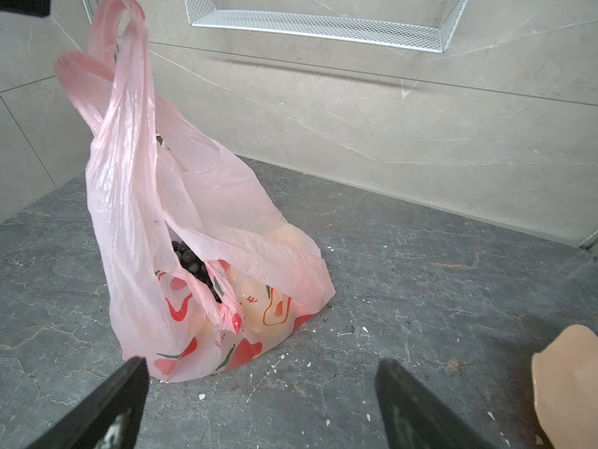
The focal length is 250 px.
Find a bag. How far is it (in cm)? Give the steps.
Location: (262, 257)
Opposite edges: (65, 92), (259, 354)
Size in pixels = √((259 − 65)² + (354 − 92)²) = 326 px
Physical size ≈ 31.8 cm
Distance from the camera = focal length × physical size ÷ size in pixels = 250 × 31.8 ÷ 326 = 24.4 cm
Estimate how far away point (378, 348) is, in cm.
36.1
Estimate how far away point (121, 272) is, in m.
0.180
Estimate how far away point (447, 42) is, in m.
0.343
